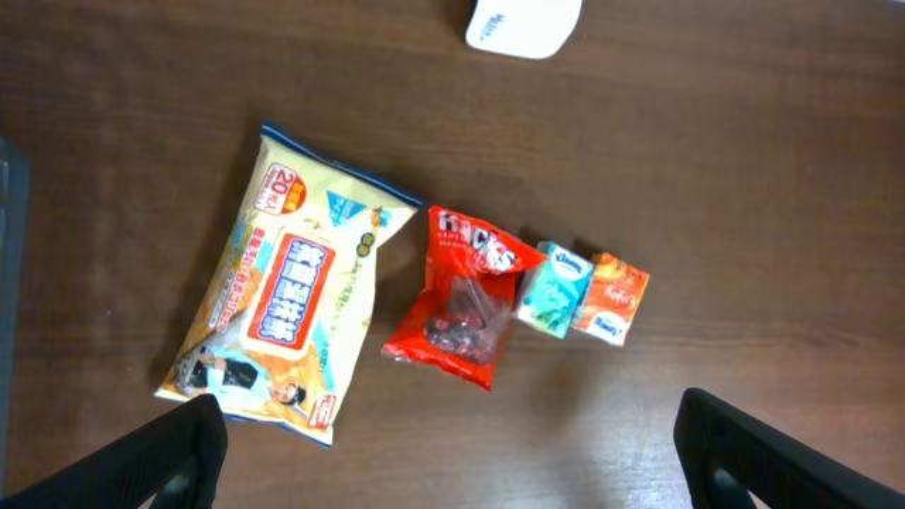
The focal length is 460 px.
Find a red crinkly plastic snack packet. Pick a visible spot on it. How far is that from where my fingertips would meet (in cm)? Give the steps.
Where the fingertips would meet: pixel (449, 418), depth ≈ 9.5 cm
Red crinkly plastic snack packet: pixel (447, 337), depth ≈ 36.5 cm
Forward = object depth − fingertip depth = 36.5 − 9.5 = 27.0 cm
Right of the fingertips ≈ -0.4 cm
Down from the fingertips ≈ 3.1 cm
Distance = √(forward² + right² + down²) = √(27.0² + (-0.4)² + 3.1²) = 27.2 cm
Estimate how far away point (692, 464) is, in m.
0.090
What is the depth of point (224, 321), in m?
0.336
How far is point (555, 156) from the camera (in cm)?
44.6
